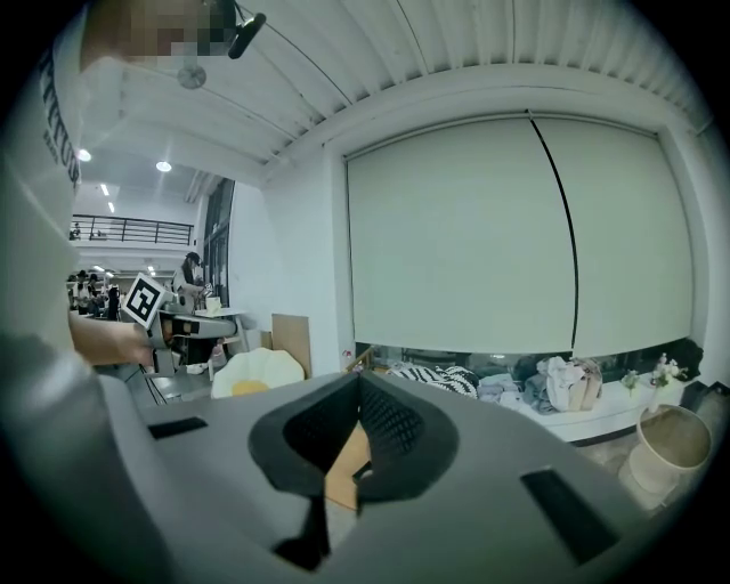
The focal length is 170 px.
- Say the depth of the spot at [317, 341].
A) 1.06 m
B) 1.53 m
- B
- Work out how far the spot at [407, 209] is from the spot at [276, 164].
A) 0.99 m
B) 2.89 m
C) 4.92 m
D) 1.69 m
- D
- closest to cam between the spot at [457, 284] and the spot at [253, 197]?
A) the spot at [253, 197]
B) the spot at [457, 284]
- B
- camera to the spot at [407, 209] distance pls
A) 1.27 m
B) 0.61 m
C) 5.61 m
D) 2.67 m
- A
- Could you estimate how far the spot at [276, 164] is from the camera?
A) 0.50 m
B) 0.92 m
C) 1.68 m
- C
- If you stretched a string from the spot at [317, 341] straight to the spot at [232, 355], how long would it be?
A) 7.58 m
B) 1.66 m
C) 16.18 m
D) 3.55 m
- B
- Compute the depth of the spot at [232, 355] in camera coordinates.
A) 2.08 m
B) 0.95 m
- A
